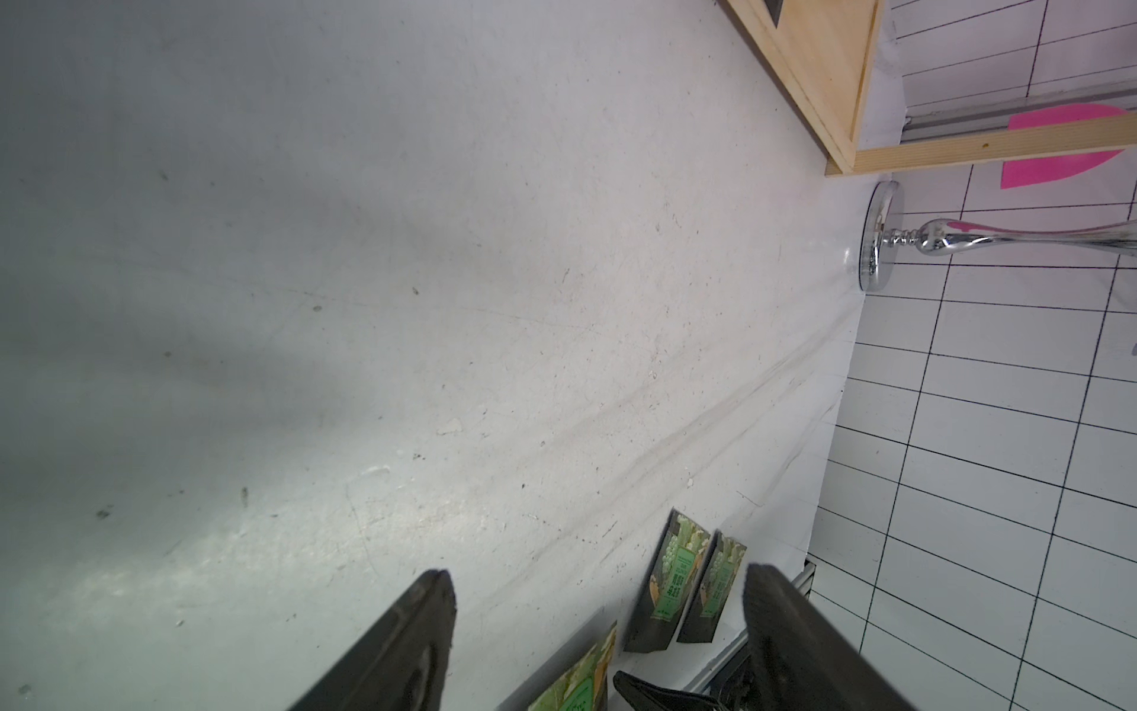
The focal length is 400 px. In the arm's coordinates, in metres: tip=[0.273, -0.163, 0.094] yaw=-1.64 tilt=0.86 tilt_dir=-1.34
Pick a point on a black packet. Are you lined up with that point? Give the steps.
Black packet: at (681, 551)
Where the gripper would land if lowered straight down: (431, 469)
Error right in the image ≈ 0.176 m
Error up in the image ≈ -0.131 m
Image right, in the arm's axes = (cos(yaw), sin(yaw)) = (cos(-1.64), sin(-1.64)) = (-0.069, -0.998)
Image up, in the arm's axes = (-sin(yaw), cos(yaw)) = (0.998, -0.069)
Move = error right × image right + error up × image up = 0.176 × (-0.069, -0.998) + (-0.131) × (0.998, -0.069) = (-0.143, -0.167) m
Goal = tip + move = (0.273, -0.163) + (-0.143, -0.167) = (0.130, -0.330) m
Distance to move = √((-0.143)² + (-0.167)²) = 0.220 m
Lined up (within 0.02 m)? 0.220 ≥ 0.02, so no
